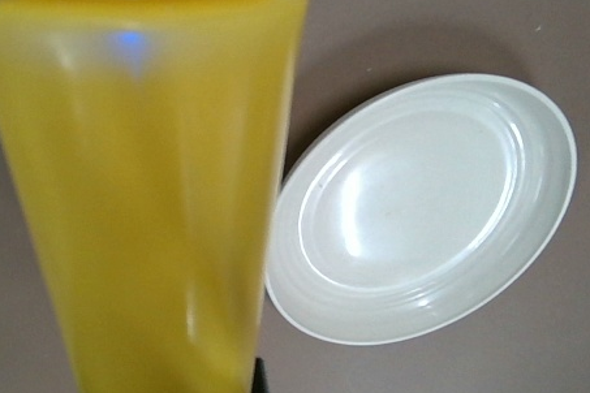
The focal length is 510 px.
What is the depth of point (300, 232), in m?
0.309
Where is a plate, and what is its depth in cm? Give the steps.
Position in the image: (426, 201)
Endpoints: (274, 304), (561, 113)
Size in pixels = √((561 - 274)² + (304 - 113)²) = 345 px
Actual size ≈ 19.6 cm
Distance = focal length × actual size / size in pixels = 510 × 19.6 / 345 = 29.0 cm
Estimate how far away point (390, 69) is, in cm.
26.8
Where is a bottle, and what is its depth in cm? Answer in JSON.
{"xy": [137, 52], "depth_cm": 15.8}
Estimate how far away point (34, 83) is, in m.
0.143
